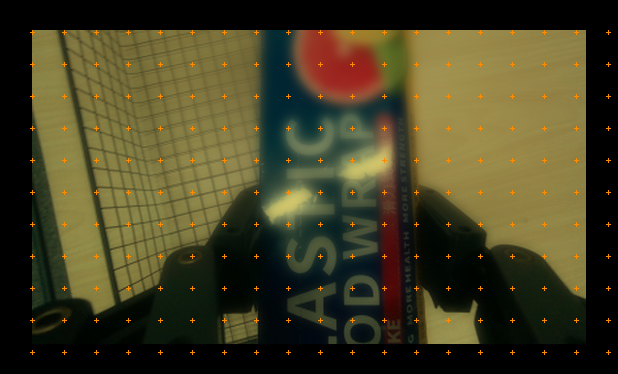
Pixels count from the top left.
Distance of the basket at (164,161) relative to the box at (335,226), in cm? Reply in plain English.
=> About 22.4 centimeters.
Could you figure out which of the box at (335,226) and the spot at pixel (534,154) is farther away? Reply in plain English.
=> The spot at pixel (534,154) is further.
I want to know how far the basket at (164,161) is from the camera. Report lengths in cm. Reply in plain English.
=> 24.8 centimeters or so.
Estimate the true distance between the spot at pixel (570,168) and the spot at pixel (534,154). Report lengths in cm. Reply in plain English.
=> That's roughly 3.8 centimeters.
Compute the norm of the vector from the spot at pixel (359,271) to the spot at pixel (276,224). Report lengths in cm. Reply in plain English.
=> About 2.4 centimeters apart.
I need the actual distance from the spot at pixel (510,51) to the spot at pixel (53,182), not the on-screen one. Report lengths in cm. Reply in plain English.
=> Straight line: 43.3 centimeters.
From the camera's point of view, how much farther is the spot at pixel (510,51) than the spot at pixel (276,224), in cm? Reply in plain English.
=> It's 19.7 centimeters farther away.
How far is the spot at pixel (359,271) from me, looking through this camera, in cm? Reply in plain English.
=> Looks like 7.0 centimeters.
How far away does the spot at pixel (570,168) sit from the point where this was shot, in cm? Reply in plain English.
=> Depth: 26.9 centimeters.
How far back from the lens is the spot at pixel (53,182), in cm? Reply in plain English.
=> That's 24.3 centimeters.
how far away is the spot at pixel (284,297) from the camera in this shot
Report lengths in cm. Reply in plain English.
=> It's 6.9 centimeters away.
